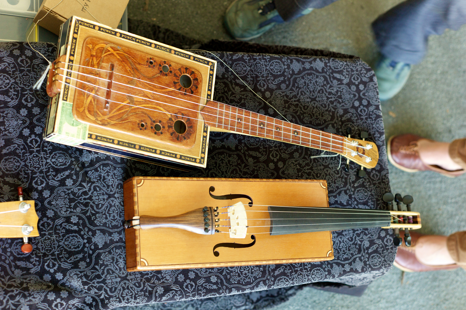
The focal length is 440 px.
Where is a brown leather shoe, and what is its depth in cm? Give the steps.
Pixel: (411, 258)
Opposite edges: (398, 249), (455, 268)
Size in pixels = √((455 - 398)² + (268 - 249)²) = 60 px
True size ≈ 22.3 cm
Depth = focal length · true size / size in pixels = 440 · 22.3 / 60 = 163.5 cm
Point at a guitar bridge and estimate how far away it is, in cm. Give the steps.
Pixel: (109, 88)
Opposite edges: (106, 111), (112, 63)
Size in pixels = √((112 - 106)² + (111 - 63)²) = 48 px
True size ≈ 9.6 cm
Depth = focal length · true size / size in pixels = 440 · 9.6 / 48 = 88.0 cm
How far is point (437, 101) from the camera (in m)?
1.829
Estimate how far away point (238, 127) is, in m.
1.031
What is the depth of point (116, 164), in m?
1.028
